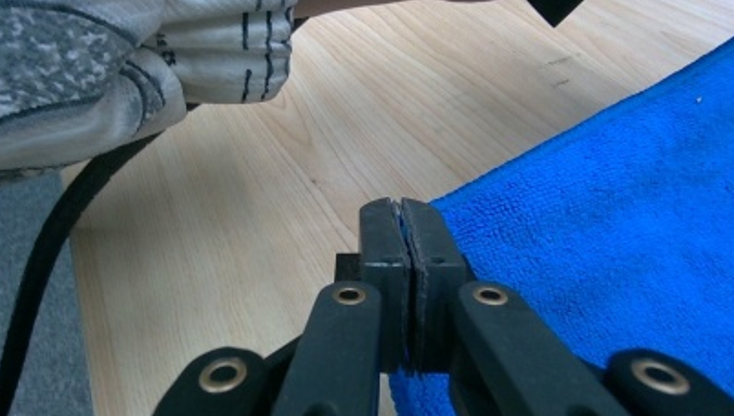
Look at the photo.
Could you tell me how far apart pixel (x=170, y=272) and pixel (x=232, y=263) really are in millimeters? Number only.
27
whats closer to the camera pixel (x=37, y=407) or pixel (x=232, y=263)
pixel (x=232, y=263)
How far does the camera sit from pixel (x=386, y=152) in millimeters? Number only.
224
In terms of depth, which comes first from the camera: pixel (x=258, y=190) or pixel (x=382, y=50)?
pixel (x=258, y=190)
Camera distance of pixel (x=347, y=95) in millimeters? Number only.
257
